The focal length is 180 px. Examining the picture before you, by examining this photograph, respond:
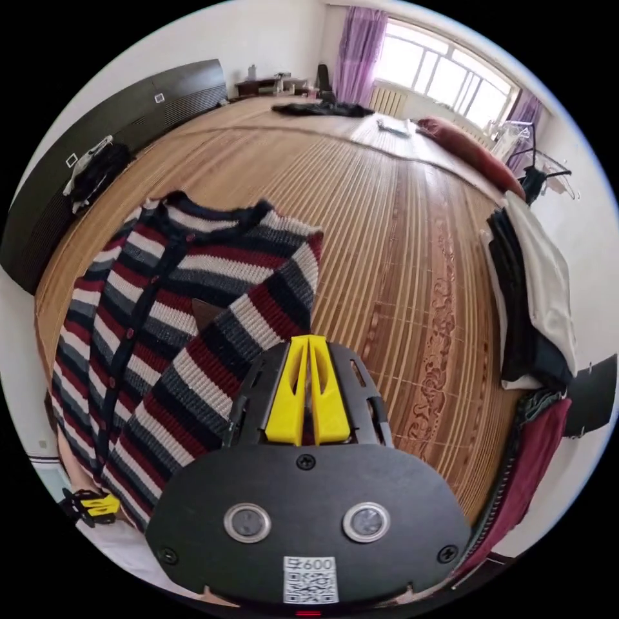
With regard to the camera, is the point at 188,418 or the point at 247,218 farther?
the point at 247,218

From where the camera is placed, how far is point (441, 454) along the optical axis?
0.163 metres

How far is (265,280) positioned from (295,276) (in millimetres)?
43

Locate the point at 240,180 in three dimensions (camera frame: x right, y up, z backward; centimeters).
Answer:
(-15.8, 32.5, -34.3)

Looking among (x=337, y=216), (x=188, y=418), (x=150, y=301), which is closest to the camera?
(x=188, y=418)

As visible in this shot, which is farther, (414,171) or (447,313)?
(414,171)

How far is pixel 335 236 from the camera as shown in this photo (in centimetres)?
30.1

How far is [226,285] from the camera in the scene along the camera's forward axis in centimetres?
25.6

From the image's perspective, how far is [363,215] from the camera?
1.050 feet

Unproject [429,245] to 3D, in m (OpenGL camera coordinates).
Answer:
(0.229, 0.134, -0.279)

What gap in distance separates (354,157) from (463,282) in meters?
0.458

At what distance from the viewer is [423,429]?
0.594 feet

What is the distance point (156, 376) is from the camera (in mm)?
209

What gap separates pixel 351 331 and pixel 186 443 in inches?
11.04

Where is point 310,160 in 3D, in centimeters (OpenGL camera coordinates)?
(1.1, 41.6, -37.7)

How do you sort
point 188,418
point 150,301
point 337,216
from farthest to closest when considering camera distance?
point 337,216, point 150,301, point 188,418

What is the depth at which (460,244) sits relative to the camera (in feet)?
0.909

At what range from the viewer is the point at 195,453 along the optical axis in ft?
0.564

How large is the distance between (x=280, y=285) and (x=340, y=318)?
96mm

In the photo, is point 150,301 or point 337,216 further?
point 337,216

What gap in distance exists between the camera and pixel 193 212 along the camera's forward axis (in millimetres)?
307

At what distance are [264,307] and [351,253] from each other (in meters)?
0.171

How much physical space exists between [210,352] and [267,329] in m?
0.082
